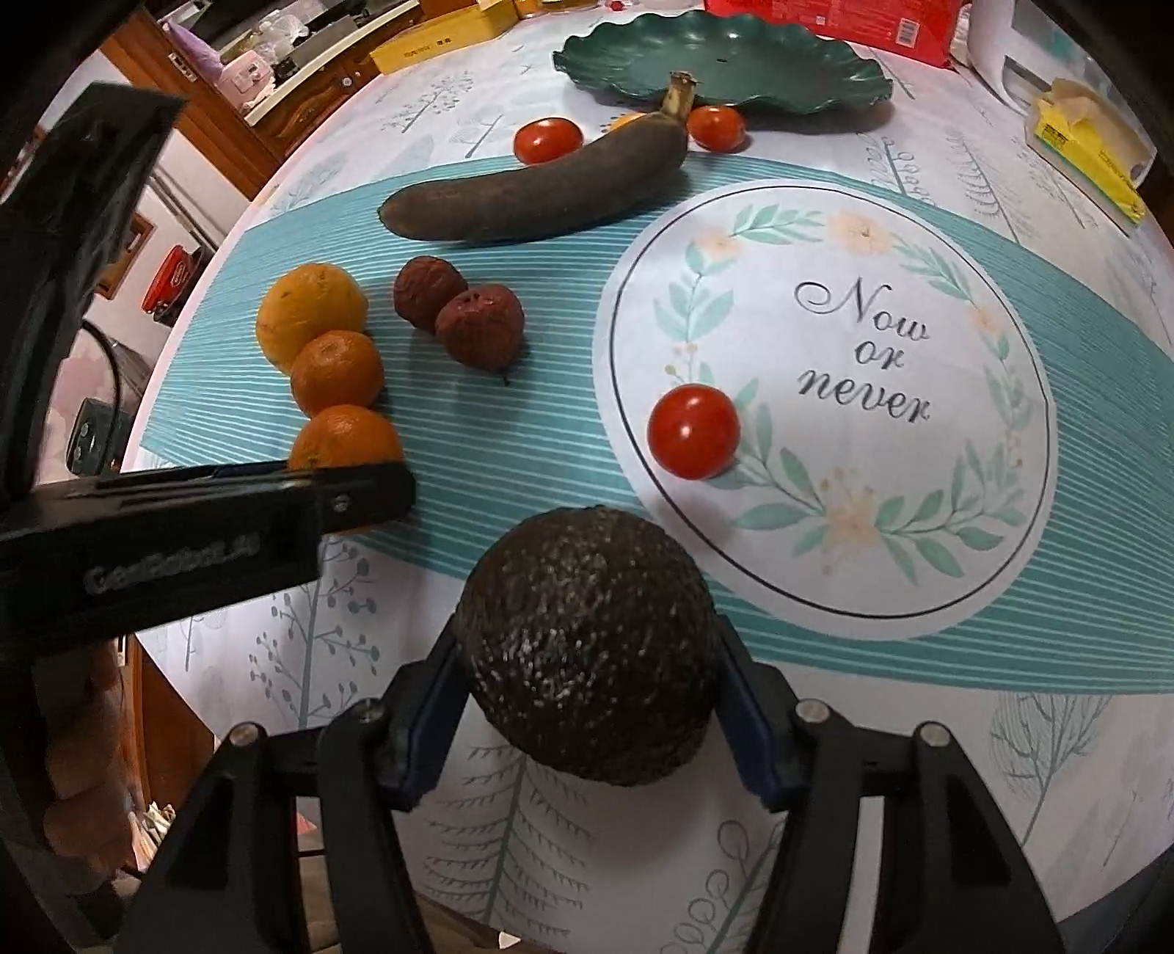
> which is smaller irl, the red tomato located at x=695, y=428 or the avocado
red tomato
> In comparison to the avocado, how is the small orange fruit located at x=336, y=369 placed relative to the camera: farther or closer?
farther
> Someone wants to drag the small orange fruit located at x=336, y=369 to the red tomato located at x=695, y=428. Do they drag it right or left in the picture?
right
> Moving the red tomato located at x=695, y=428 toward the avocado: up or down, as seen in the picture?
down
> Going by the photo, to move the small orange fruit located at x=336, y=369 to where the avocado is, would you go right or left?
right
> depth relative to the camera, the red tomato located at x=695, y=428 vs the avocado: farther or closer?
farther
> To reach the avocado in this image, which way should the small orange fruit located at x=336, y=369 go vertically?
down
